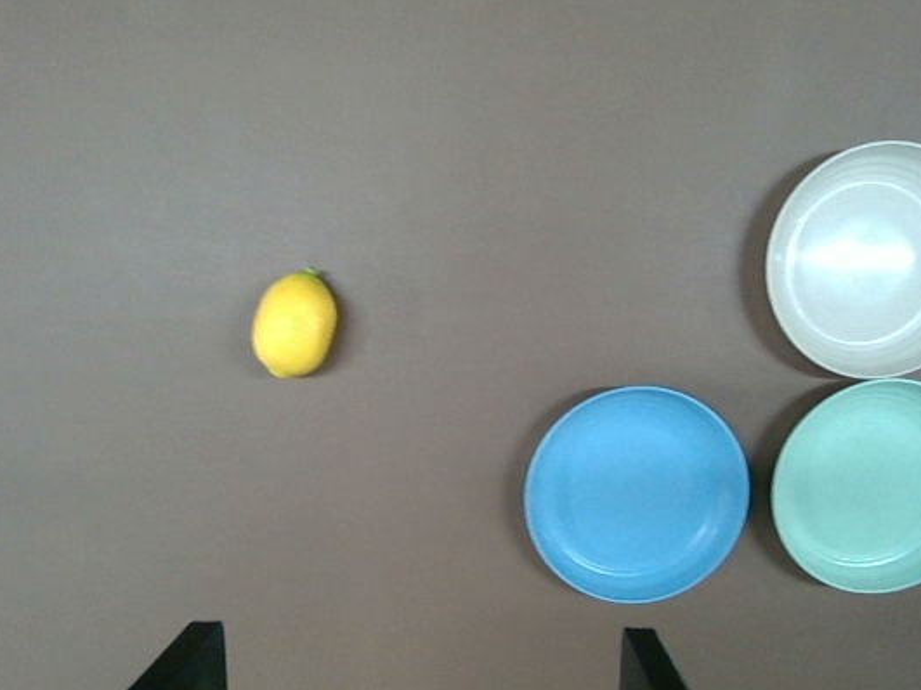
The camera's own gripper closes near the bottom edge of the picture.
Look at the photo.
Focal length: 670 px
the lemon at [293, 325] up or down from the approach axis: up
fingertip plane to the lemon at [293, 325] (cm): 37.5
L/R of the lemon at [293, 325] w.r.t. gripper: left
